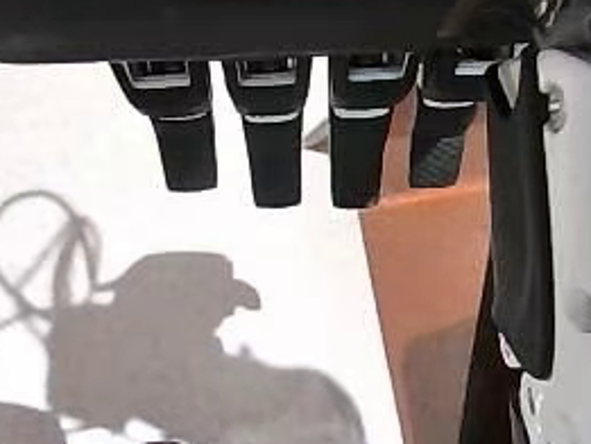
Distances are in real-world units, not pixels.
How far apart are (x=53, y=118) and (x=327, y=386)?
0.311m

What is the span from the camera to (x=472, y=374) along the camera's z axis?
1.388 ft

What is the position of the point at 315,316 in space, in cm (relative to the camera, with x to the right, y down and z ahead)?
(1.7, 7.8, 59.7)

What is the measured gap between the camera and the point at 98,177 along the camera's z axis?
597 millimetres

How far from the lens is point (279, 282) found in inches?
23.63

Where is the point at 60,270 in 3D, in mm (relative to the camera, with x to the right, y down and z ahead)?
(-182, 39, 569)

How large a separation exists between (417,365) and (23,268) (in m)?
0.323

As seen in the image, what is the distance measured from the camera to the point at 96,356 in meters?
0.554

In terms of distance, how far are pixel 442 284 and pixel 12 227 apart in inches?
13.95

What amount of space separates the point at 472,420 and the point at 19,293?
346mm

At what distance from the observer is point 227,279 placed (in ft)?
1.944

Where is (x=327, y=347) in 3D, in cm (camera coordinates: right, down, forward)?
(2.6, 10.3, 59.0)

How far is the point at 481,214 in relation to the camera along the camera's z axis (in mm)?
653

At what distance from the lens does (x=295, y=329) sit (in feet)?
1.937

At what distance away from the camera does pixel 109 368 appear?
0.554 metres

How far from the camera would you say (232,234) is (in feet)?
1.984

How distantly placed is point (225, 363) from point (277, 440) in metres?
0.072
